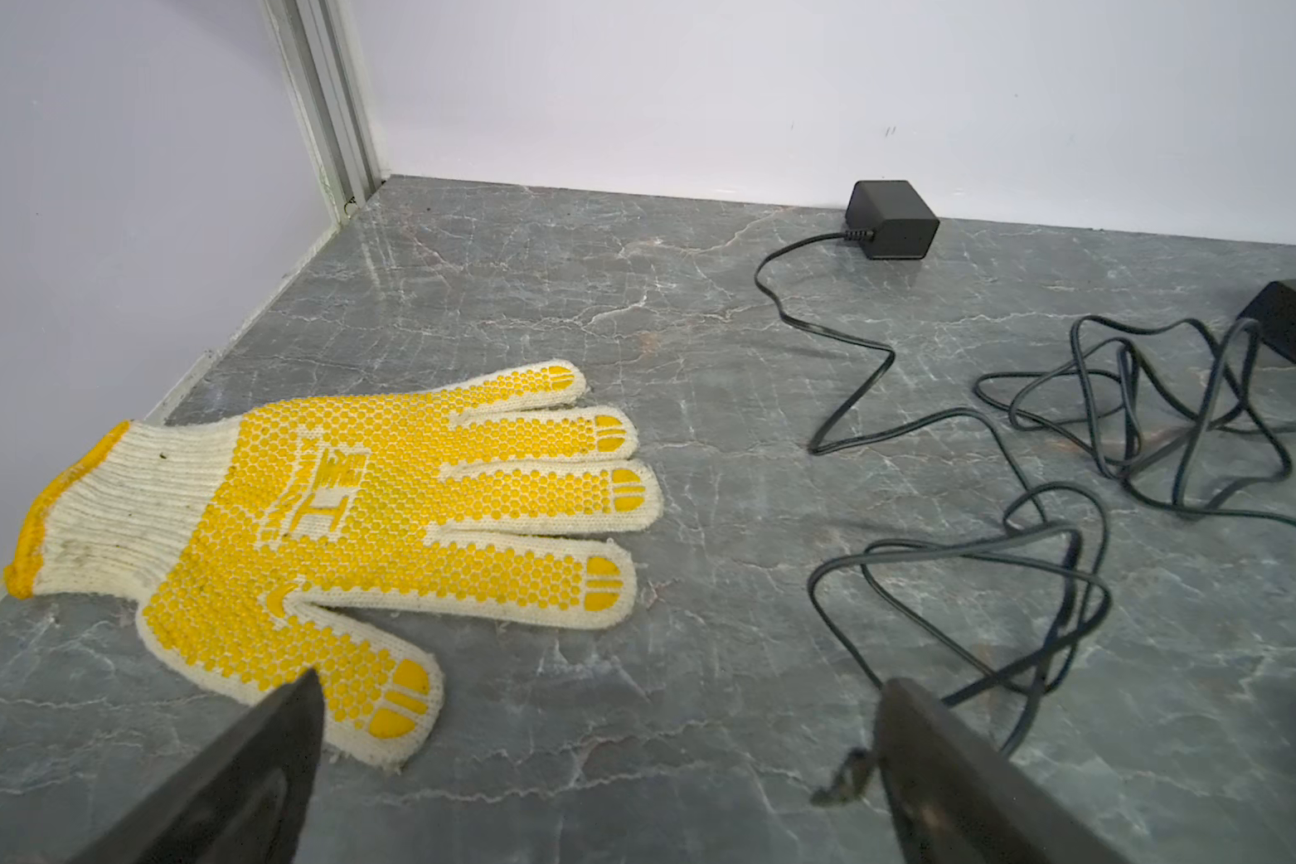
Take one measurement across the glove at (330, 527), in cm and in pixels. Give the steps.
Real span ~ 14.2 cm
Edges: (312, 397), (364, 761)
Span in the image = sqrt((364 - 312)**2 + (761 - 397)**2) = 368 px
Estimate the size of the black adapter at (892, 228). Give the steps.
Real span ~ 4.8 cm
Edges: (892, 181), (892, 259)
Span in the image = 259 - 181 = 78 px
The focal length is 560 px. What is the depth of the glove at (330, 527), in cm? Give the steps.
Distance = focal length * real span / span in the image = 560 * 14.2 / 368 = 21.6 cm
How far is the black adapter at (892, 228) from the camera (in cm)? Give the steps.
Distance = focal length * real span / span in the image = 560 * 4.8 / 78 = 34.5 cm
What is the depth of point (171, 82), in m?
0.310
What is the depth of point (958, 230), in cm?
37.0
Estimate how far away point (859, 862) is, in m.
0.151
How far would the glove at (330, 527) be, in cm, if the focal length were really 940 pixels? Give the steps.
Distance = focal length * real span / span in the image = 940 * 14.2 / 368 = 36.3 cm
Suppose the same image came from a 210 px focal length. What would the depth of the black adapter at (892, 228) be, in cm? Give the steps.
Distance = focal length * real span / span in the image = 210 * 4.8 / 78 = 12.9 cm
